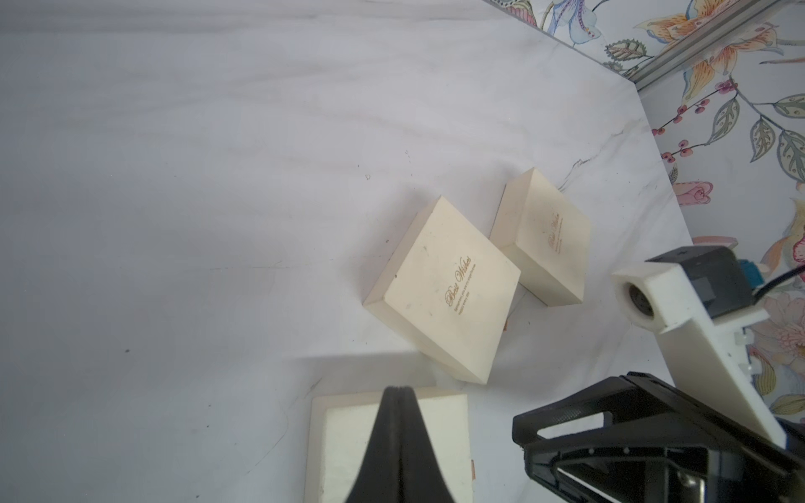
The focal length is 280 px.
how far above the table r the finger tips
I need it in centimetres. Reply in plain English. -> I'd estimate 9.7 cm.
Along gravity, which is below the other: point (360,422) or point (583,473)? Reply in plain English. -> It's point (360,422).
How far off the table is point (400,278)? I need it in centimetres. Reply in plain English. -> Its height is 3.6 cm.
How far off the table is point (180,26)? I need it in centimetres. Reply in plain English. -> It's 0.0 cm up.
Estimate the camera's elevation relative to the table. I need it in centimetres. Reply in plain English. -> It's 19.2 cm up.
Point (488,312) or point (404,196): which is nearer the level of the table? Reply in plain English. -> It's point (404,196).
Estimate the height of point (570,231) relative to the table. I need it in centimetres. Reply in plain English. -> Its height is 3.4 cm.
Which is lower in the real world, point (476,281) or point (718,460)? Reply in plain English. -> It's point (476,281).
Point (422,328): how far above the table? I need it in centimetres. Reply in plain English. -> It's 3.5 cm up.
